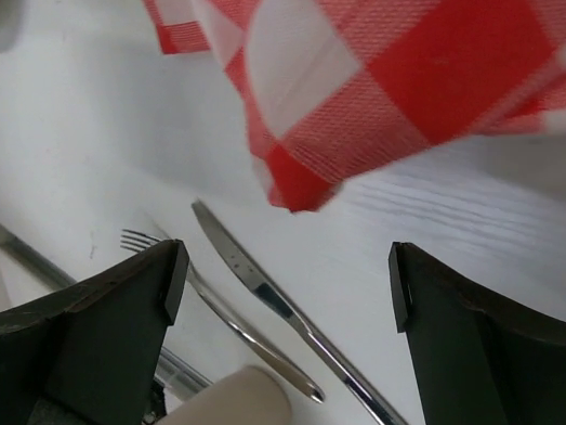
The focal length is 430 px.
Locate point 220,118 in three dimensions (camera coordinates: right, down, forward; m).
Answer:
(-0.037, -0.055, 0.249)

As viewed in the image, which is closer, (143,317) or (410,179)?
(143,317)

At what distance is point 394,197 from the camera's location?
0.636 ft

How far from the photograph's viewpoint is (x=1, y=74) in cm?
43.0

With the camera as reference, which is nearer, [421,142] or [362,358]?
[421,142]

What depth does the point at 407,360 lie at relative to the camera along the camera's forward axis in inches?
8.90

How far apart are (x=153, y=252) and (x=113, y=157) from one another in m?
0.242

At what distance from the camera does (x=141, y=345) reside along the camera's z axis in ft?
0.391

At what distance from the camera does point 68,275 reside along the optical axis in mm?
516

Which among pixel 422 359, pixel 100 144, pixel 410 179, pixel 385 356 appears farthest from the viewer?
pixel 100 144

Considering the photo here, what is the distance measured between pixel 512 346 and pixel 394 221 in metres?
0.135

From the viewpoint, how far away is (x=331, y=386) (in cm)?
27.5

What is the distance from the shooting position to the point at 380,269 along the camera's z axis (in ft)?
0.705

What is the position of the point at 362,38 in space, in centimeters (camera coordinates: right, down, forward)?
(1.7, -3.7, 8.8)

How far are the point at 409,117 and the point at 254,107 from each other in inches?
1.63

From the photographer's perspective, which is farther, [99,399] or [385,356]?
[385,356]

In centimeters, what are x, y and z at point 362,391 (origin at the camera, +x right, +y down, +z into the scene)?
(4.8, 10.7, 25.6)

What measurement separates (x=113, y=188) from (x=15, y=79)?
164 millimetres

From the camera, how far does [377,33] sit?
0.283ft

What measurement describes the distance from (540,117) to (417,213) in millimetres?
95

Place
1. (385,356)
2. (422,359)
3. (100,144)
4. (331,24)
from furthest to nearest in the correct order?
(100,144) → (385,356) → (422,359) → (331,24)

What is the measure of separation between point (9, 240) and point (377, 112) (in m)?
0.681

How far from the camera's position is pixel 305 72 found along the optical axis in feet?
0.320
